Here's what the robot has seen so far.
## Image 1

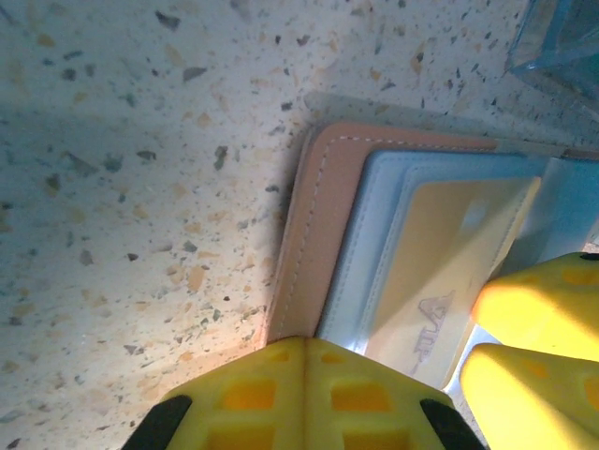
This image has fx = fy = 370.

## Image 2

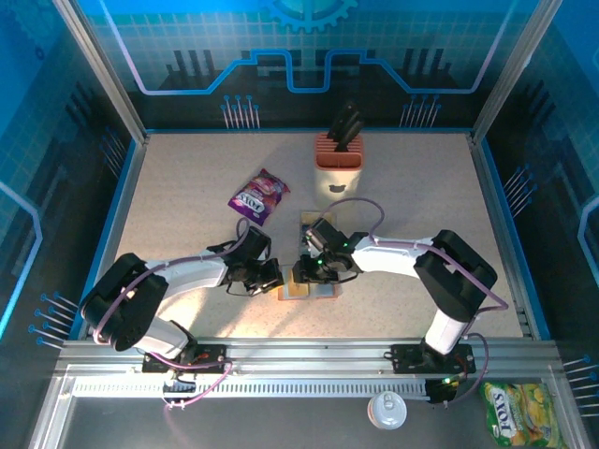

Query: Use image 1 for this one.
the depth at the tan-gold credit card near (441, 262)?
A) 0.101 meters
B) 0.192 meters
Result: A
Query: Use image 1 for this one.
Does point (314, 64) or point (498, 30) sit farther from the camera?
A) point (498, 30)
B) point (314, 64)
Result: A
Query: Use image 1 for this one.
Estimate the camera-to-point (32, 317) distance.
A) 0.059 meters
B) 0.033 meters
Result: A
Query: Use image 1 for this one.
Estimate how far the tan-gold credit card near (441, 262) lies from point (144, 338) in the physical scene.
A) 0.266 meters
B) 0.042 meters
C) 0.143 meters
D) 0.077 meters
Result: D
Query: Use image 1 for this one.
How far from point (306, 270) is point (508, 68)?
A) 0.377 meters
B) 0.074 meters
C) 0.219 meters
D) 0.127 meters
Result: B
